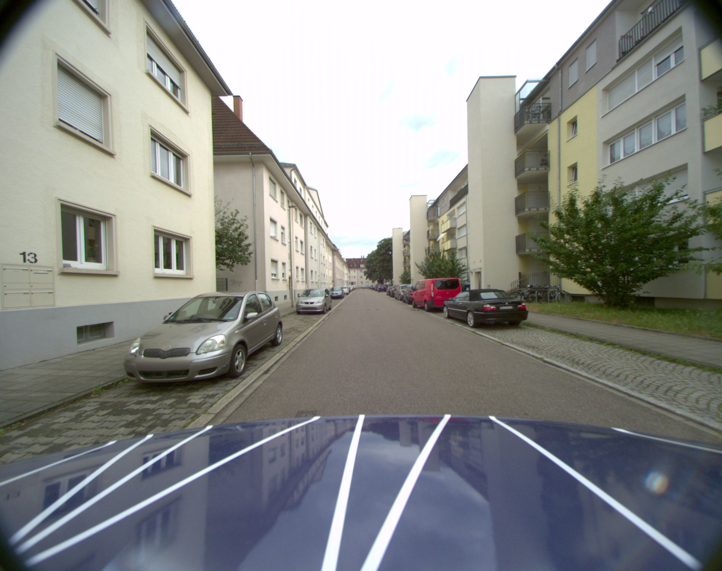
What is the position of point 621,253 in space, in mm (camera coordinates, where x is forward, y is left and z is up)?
(9096, -9290, 1247)

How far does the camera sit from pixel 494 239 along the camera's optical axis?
723 inches

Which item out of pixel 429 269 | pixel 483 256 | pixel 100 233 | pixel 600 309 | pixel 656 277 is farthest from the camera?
pixel 429 269

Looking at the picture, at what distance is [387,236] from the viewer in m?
79.1

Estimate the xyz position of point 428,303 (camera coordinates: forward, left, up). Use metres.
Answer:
(14.46, -3.76, -0.84)

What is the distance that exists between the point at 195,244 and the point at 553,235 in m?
14.4

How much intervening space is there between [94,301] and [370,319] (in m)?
9.41

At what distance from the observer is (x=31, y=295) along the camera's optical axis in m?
4.87

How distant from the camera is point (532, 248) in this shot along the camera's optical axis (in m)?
19.4

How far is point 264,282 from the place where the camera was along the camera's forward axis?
17.3 meters

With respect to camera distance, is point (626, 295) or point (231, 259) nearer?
point (626, 295)

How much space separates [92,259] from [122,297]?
43.4 inches

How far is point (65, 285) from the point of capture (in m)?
5.45

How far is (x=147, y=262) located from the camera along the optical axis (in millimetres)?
7546

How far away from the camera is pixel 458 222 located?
109ft

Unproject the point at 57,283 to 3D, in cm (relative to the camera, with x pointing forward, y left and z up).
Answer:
(531, 638, 11)

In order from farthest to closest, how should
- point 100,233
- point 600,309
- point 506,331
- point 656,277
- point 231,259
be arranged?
point 231,259
point 600,309
point 656,277
point 506,331
point 100,233

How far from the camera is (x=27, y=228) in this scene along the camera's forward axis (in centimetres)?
484

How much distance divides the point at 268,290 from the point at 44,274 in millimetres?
12641

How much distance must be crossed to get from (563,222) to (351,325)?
970 centimetres

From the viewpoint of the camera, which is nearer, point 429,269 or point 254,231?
point 254,231

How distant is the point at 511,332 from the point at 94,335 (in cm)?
1179

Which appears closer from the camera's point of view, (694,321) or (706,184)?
(694,321)
